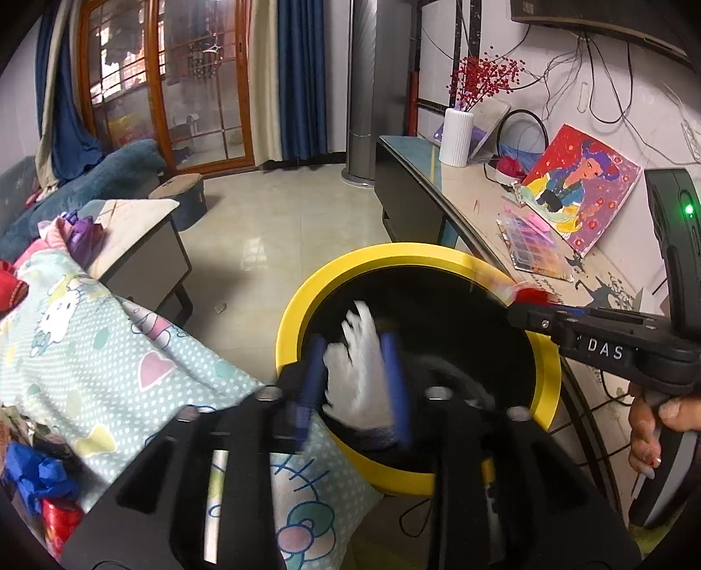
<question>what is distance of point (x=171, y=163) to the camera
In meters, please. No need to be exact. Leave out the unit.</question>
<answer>1.78</answer>
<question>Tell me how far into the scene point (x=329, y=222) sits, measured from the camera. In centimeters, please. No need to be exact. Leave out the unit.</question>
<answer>132</answer>
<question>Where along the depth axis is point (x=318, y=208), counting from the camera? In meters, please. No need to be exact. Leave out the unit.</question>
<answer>1.42</answer>
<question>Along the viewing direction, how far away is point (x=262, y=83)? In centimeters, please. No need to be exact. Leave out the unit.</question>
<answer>135</answer>
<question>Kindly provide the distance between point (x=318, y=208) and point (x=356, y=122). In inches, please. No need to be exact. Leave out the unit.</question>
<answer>24</answer>
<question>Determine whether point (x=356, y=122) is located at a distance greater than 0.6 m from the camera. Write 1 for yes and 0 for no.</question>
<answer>1</answer>
